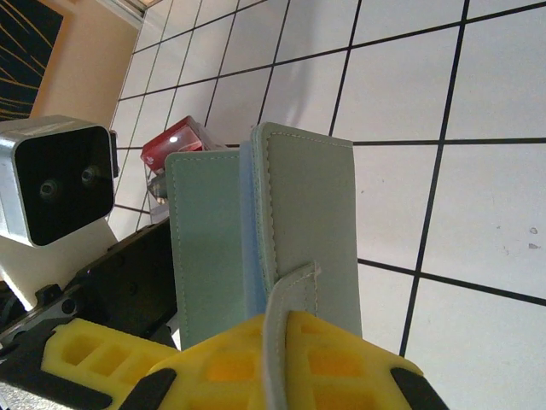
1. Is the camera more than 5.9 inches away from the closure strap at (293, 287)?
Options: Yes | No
No
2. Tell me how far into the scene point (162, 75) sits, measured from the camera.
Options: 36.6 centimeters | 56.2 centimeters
56.2 centimeters
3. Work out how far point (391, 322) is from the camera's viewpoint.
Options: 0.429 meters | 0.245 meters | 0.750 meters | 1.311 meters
0.245 meters
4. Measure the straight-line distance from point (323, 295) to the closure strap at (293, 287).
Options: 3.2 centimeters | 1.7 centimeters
3.2 centimeters
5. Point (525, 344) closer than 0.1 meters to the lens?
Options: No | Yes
No
